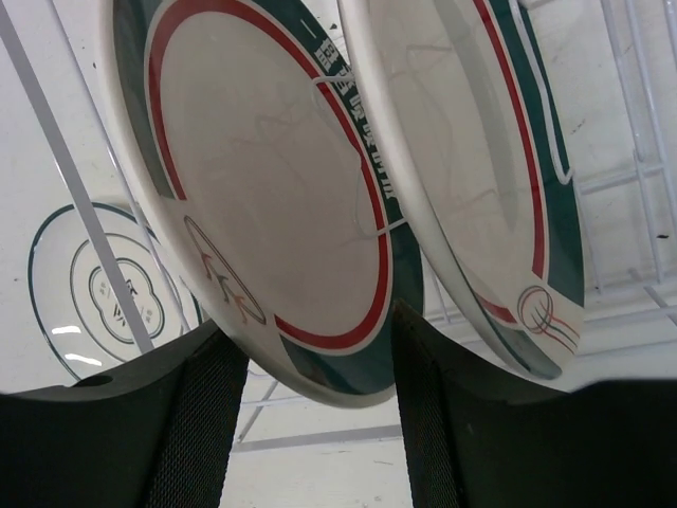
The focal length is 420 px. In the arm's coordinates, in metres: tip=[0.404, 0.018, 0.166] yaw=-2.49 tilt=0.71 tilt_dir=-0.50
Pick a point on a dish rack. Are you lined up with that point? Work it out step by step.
Dish rack: at (630, 296)
Going straight down, the gripper lands at: (321, 306)
Error right in the picture ~ 0.142 m
Error up in the picture ~ -0.030 m, after correcting for the viewing angle (in raw pixels, the point is above the landing spot)
Picture right, in the arm's axes = (cos(yaw), sin(yaw)) = (cos(-2.49), sin(-2.49)) = (-0.795, -0.606)
Picture up, in the arm's axes = (-sin(yaw), cos(yaw)) = (0.606, -0.795)
Move = error right * picture right + error up * picture up = 0.142 * (-0.795, -0.606) + (-0.030) * (0.606, -0.795) = (-0.131, -0.062) m
New position = tip + move = (0.404, 0.018) + (-0.131, -0.062) = (0.273, -0.044) m
Distance to move = sqrt((-0.131)**2 + (-0.062)**2) = 0.145 m
Lined up (within 0.02 m)? 0.145 >= 0.02, so no
